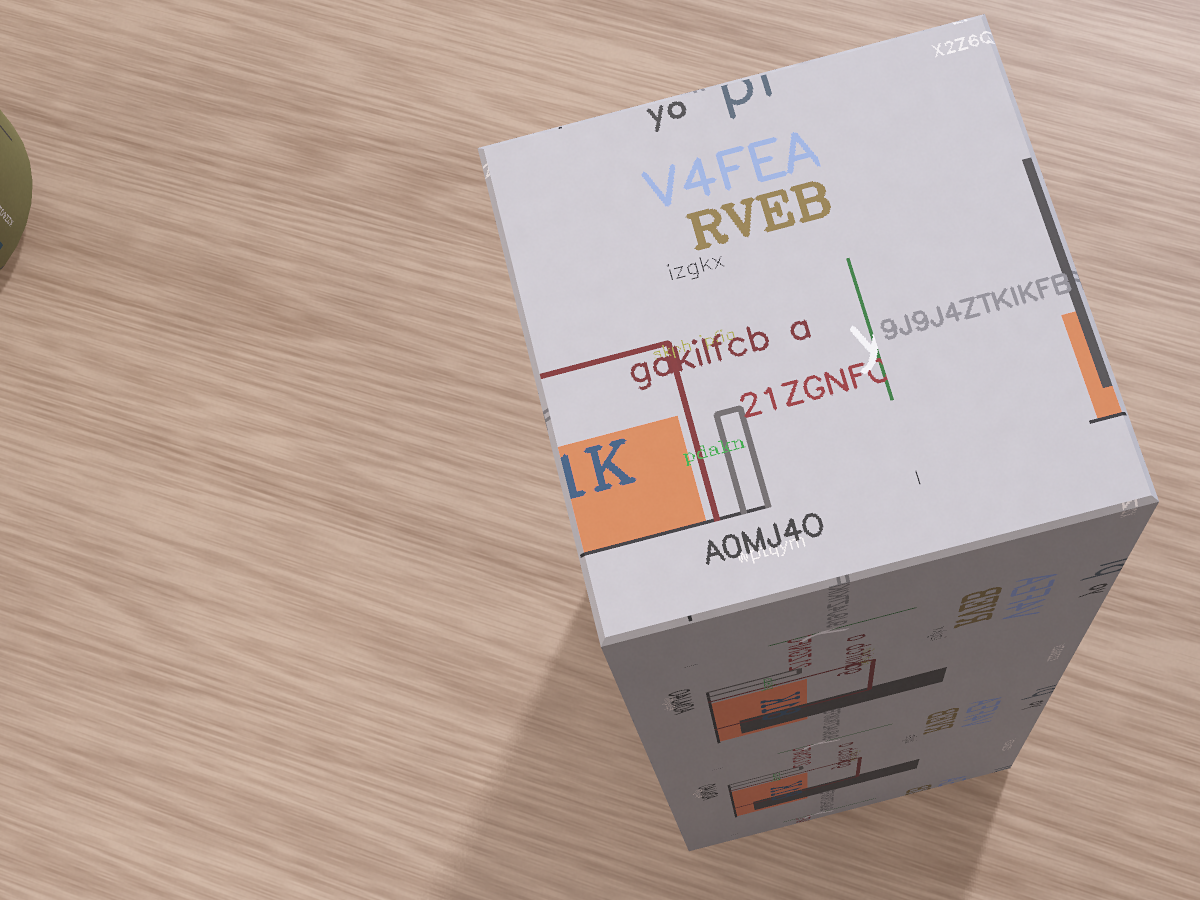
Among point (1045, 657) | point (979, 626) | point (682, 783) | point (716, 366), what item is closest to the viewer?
point (716, 366)

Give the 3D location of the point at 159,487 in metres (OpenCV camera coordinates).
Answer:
(-0.100, 0.009, 0.450)

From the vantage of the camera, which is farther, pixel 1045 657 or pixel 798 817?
pixel 798 817

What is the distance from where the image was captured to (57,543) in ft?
1.471

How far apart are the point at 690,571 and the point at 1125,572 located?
210 mm

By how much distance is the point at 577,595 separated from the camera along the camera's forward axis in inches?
17.02

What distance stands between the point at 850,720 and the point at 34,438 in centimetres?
22.5

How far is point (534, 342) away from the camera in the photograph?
25.0 cm

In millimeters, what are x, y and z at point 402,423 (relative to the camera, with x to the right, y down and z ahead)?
(-45, -6, 450)

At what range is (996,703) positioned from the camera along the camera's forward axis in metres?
0.336

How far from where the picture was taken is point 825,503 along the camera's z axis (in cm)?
23.9

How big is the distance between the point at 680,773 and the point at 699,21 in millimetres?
216

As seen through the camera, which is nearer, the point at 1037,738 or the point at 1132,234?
the point at 1037,738

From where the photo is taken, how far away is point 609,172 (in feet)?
0.842

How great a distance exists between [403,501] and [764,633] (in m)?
0.204

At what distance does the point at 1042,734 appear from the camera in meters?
0.413

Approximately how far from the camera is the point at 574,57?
476 mm

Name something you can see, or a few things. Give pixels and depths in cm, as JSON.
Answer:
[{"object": "box", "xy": [822, 422], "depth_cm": 24.3}]
